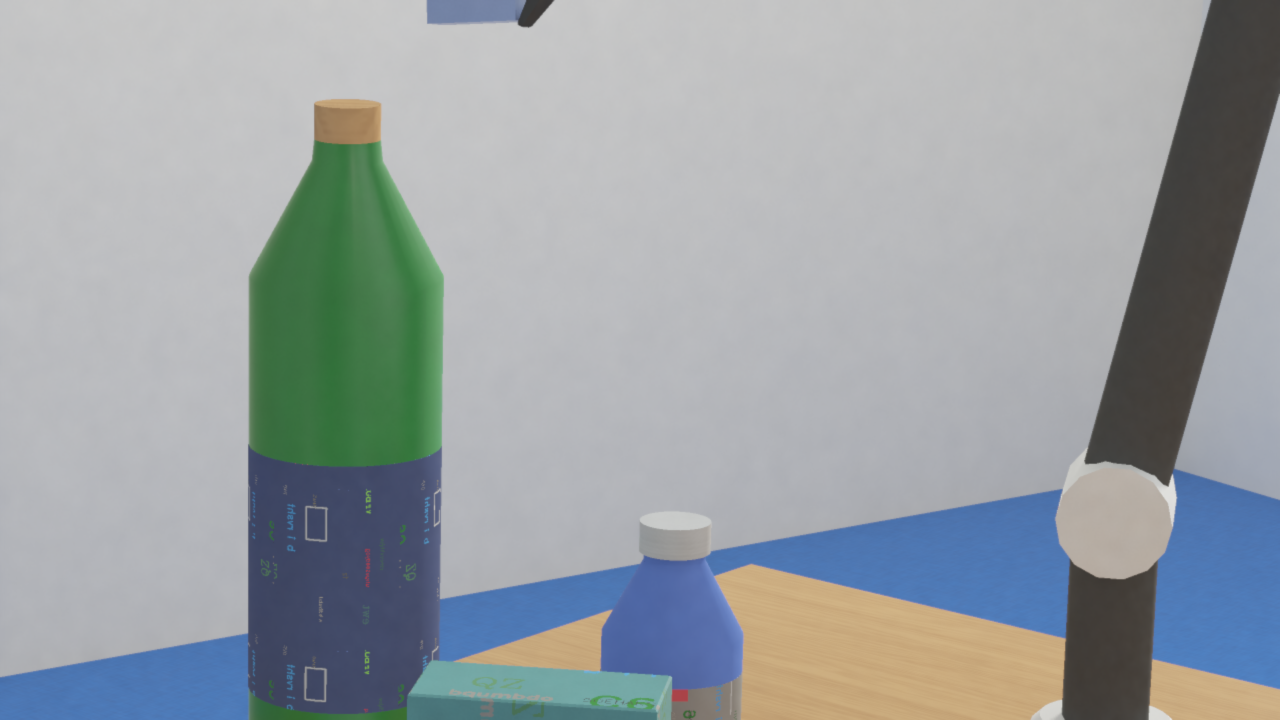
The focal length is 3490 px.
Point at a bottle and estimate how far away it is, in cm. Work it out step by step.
Pixel: (678, 621)
Edge pixels: (610, 614), (735, 617)
Span in the image = sqrt((735 - 610)**2 + (617 - 614)**2) = 125 px
True span ~ 5.2 cm
Distance = focal length * true span / span in the image = 3490 * 5.2 / 125 = 145.2 cm
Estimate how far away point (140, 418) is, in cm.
471.8
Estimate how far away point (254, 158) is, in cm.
474.8
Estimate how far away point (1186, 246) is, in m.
1.539
